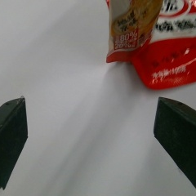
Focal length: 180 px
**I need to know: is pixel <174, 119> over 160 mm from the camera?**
No.

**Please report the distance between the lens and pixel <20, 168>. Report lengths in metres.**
~0.160 m.

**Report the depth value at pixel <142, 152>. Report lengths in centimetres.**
~17.8 cm.

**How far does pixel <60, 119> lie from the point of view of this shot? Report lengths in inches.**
~7.4 in.

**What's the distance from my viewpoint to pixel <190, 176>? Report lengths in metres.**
~0.083 m.

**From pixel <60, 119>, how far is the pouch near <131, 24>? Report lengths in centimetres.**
~11.5 cm.

